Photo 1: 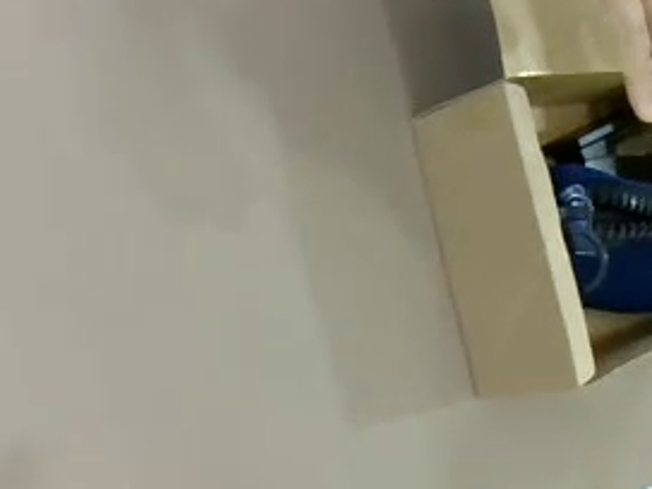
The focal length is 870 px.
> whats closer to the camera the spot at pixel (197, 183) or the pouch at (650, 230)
the spot at pixel (197, 183)
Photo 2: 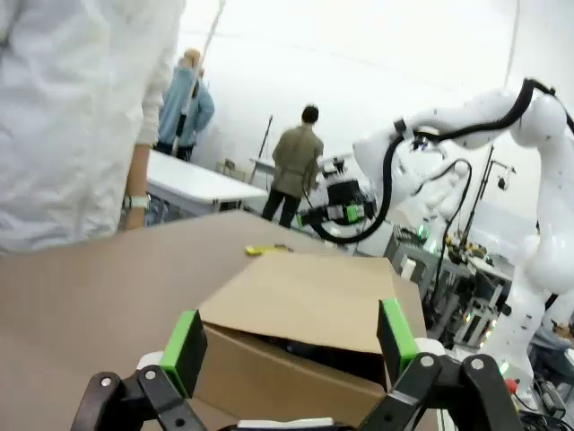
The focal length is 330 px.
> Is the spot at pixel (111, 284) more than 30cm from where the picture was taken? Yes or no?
yes
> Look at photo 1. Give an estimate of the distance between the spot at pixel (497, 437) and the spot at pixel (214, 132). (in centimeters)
26cm
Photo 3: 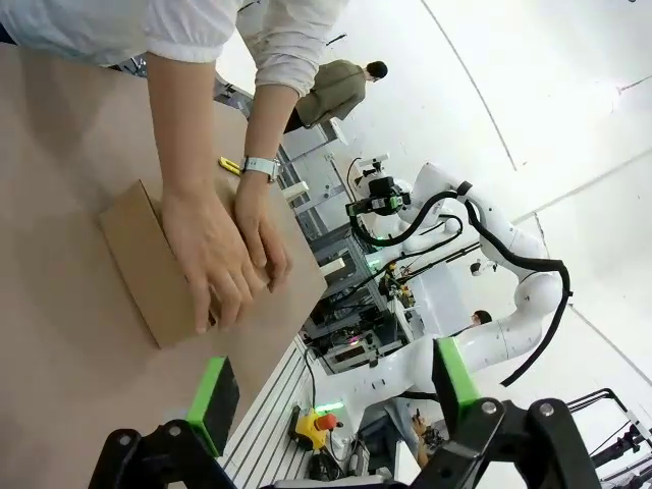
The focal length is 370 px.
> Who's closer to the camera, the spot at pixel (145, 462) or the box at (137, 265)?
the spot at pixel (145, 462)
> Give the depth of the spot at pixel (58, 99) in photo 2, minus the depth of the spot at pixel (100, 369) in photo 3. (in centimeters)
7cm
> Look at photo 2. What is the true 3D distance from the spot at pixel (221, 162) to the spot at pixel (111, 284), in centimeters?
447cm
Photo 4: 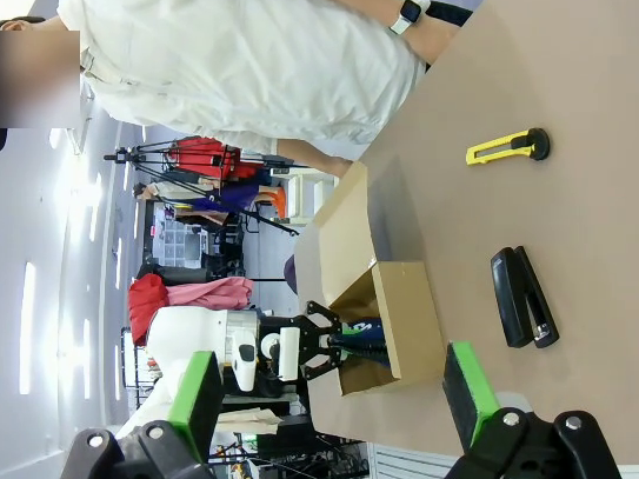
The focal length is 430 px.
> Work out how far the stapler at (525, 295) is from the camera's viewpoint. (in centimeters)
43cm
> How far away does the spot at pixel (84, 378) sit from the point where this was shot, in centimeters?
477cm
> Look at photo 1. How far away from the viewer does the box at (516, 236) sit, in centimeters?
49cm
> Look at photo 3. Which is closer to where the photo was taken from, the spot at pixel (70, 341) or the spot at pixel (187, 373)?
the spot at pixel (70, 341)
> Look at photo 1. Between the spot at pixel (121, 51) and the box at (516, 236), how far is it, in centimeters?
24cm
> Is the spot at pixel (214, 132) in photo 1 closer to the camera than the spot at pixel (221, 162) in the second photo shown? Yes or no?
yes
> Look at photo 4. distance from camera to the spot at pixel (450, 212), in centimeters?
60cm
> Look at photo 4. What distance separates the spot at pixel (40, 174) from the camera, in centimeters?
360cm
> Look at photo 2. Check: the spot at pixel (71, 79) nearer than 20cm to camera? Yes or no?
no
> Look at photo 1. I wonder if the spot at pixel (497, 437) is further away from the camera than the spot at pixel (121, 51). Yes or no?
yes
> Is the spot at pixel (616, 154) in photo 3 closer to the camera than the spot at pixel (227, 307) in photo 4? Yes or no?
no
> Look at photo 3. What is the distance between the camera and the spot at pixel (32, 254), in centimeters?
28cm
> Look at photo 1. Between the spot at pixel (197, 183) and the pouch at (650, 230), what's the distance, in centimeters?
28cm
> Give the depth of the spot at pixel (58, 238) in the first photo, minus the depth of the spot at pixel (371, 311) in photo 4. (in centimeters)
-44cm
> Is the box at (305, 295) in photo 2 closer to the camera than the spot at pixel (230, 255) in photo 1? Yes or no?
yes
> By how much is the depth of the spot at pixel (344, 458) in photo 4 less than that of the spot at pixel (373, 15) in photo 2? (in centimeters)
82cm
